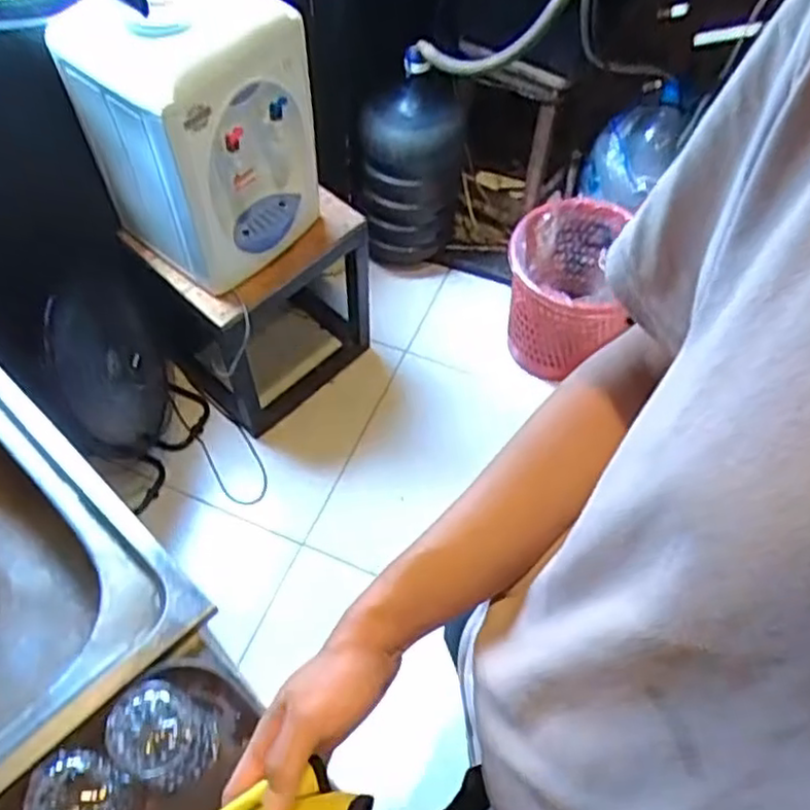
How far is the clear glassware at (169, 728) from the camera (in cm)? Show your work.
Edges: (113, 706), (209, 768)
True size ≈ 10.9 cm
Size in the image = √((209 − 113)² + (768 − 706)²) = 114 px
Focal length ≈ 710 px
Depth = focal length × true size ÷ size in the image = 710 × 10.9 ÷ 114 = 67.9 cm
